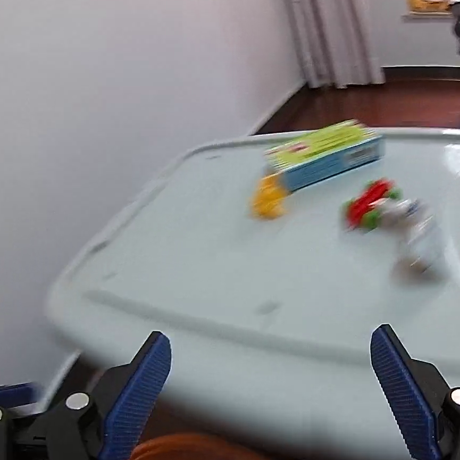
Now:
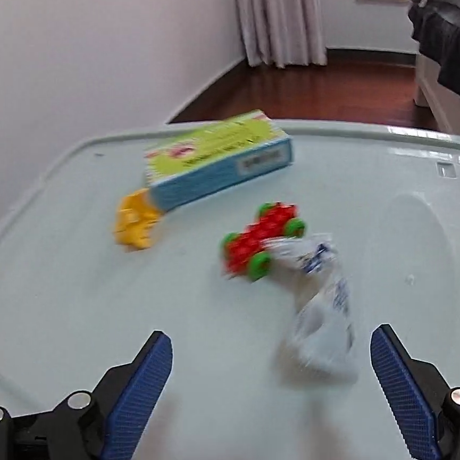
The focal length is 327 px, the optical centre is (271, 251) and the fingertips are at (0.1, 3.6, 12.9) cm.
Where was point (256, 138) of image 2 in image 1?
[356, 138]
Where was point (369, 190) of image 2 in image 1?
[441, 172]
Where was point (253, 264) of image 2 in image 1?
[367, 219]
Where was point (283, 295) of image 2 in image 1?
[390, 237]
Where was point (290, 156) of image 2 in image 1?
[381, 150]
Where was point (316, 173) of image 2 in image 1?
[401, 163]
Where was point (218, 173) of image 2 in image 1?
[329, 163]
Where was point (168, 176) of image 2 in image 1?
[293, 165]
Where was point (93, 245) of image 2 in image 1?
[231, 217]
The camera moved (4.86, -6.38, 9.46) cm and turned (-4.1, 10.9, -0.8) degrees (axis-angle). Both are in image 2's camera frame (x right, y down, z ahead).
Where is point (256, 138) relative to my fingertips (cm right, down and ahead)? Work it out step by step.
Same point in image 1: (356, 138)
Lens distortion: too large to triangulate
Depth ≈ 30.6 cm
Right of the camera ≈ -1.5 cm
Down from the camera ≈ -11.1 cm
Offset = (right, down, depth) − fingertips = (-1.5, -11.1, 30.6) − (0.1, 3.6, 12.9) = (-1.6, -14.7, 17.7) cm
Would closing now pinch that exact spot? no
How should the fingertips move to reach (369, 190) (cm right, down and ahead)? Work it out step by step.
Same point in image 1: (441, 172)
Lens distortion: too large to triangulate
Depth ≈ 28.3 cm
Right of the camera ≈ 8.9 cm
Down from the camera ≈ -5.5 cm
Offset = (right, down, depth) − fingertips = (8.9, -5.5, 28.3) − (0.1, 3.6, 12.9) = (8.8, -9.1, 15.4) cm
Would closing now pinch that exact spot? no
